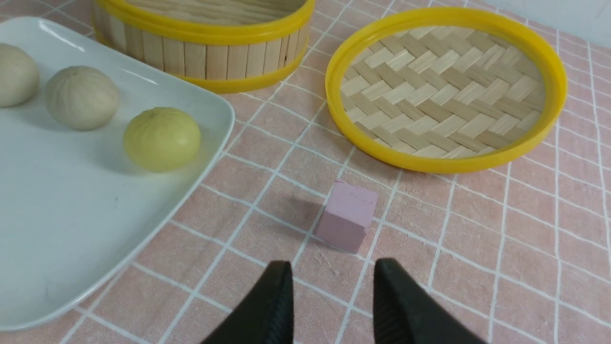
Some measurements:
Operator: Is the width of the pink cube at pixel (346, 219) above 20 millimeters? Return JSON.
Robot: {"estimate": true}
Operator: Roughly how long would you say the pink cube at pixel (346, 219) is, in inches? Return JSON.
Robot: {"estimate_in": 1.9}
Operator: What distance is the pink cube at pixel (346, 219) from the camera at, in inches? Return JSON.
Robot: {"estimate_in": 11.9}
